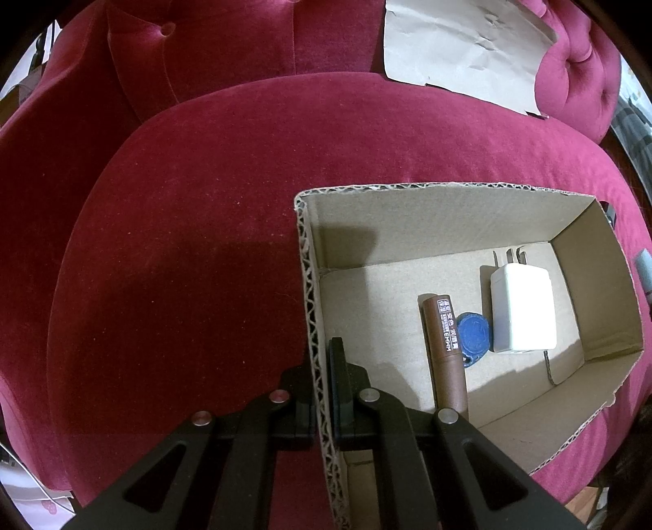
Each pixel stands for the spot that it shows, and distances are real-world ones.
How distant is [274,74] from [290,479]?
16.90 inches

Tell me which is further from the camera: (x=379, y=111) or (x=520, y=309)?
(x=379, y=111)

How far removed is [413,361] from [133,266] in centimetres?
20.1

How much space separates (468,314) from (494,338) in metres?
0.023

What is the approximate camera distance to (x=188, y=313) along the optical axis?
0.137 metres

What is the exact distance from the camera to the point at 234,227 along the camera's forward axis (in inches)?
6.21

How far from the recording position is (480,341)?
0.123 m

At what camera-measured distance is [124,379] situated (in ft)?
0.395

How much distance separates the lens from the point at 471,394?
0.383ft

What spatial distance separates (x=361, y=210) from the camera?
0.097 metres

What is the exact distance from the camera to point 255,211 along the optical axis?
0.530 ft

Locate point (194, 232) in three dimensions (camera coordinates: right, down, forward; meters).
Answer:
(-0.091, -0.035, 0.158)

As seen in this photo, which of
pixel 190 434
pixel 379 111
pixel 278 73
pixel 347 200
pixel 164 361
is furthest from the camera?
pixel 278 73

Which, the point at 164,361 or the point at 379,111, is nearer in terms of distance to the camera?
the point at 164,361

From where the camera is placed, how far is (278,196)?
166 millimetres

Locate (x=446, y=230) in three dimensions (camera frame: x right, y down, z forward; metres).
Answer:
(0.064, -0.027, 0.118)

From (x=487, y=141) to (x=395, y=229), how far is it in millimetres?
201

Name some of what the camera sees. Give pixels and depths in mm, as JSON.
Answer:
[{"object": "blue round tag", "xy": [473, 334], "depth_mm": 124}, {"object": "white plug charger", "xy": [524, 308], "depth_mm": 109}, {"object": "brown lip-balm tube", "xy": [444, 355], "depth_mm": 114}]
